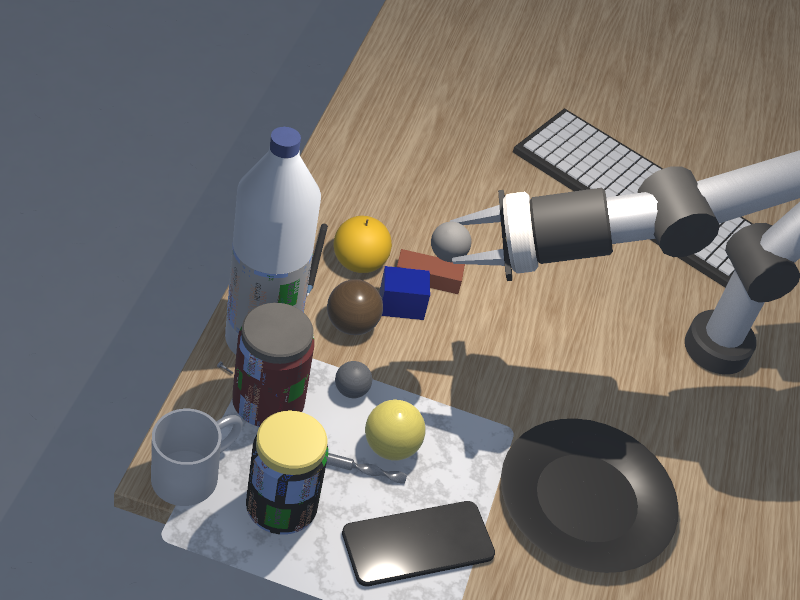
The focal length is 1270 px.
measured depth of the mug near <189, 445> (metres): 1.36
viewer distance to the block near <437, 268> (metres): 1.58
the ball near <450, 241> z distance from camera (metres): 1.31
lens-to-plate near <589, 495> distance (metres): 1.41
